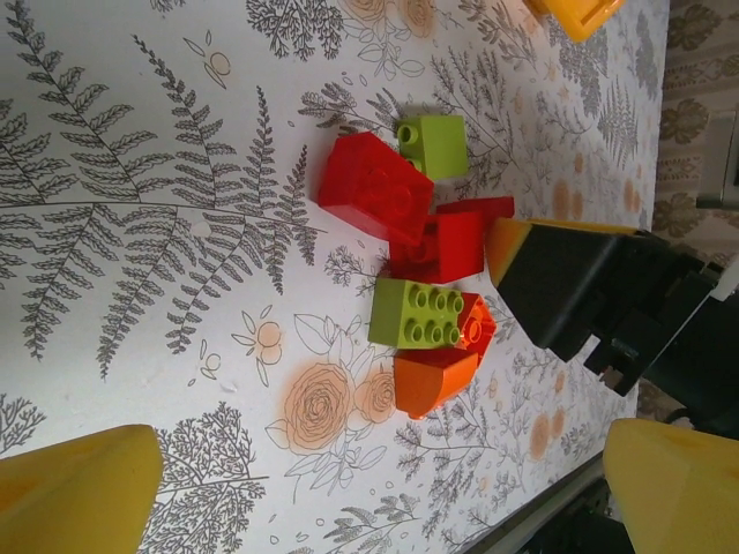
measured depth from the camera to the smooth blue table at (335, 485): No smooth blue table visible
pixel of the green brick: (418, 313)
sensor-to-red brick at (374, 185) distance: 0.181m
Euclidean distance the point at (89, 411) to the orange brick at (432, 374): 0.141m
